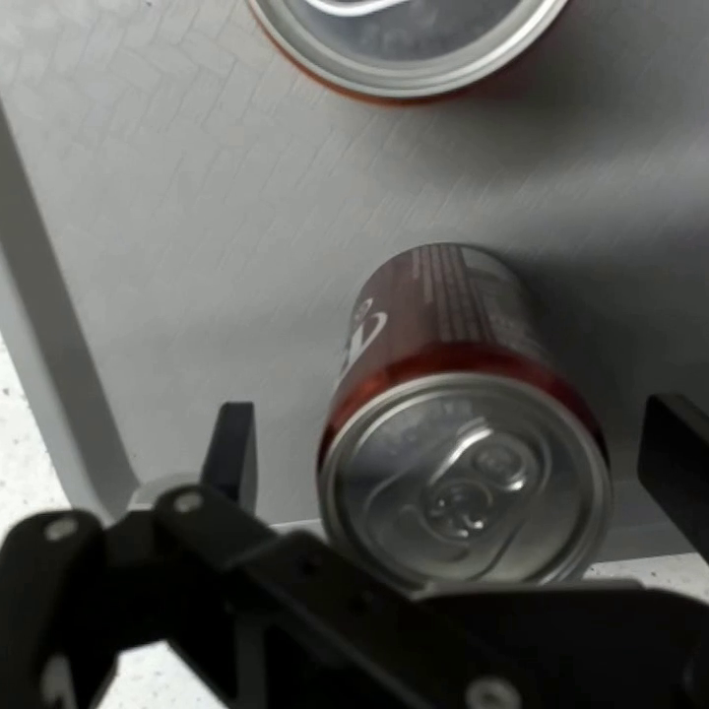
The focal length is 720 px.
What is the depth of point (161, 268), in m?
0.24
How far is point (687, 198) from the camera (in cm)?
20.8
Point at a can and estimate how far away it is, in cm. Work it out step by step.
Pixel: (462, 469)
Edge pixels: (327, 421), (587, 408)
Size in the image = √((587 - 327)² + (421 - 408)²) = 260 px
Actual size ≈ 4.8 cm
Distance from the camera = focal length × actual size / size in the image = 720 × 4.8 / 260 = 13.3 cm
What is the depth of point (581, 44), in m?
0.20
